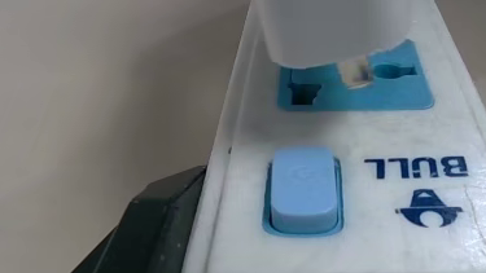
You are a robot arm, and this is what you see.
> Planning a pinch grasp on the pale blue switch: how wide is it?
roughly 1.1 cm
> How far off is the pale blue switch from whoever took this picture?
Around 8.5 cm.
